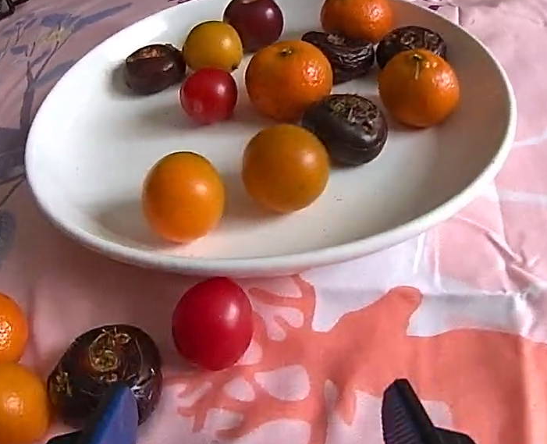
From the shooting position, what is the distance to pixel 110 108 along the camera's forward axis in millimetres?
283

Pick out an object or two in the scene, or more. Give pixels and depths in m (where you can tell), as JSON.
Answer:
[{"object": "dark brown fruit", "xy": [106, 371]}, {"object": "white plate", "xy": [83, 204], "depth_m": 0.220}, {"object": "red plum", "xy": [213, 322], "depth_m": 0.158}]

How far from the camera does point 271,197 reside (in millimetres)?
193

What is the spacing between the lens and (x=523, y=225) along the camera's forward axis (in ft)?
0.646

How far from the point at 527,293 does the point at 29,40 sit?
1.595 ft

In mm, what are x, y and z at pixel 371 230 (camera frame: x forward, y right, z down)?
(193, 40, 3)

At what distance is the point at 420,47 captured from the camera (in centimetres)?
25.2

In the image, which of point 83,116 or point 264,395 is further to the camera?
point 83,116

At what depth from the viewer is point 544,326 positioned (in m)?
0.161

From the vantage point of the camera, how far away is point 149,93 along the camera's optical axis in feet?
0.955

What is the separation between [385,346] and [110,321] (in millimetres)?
113

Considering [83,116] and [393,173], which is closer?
[393,173]

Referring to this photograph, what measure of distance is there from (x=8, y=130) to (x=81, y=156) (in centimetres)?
11.1

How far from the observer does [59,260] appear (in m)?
0.219

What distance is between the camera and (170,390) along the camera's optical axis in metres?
0.169

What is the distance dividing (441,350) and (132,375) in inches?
4.40

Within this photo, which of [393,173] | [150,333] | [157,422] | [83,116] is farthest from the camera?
[83,116]

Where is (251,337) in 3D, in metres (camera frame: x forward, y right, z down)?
(0.169, -0.008, 0.041)
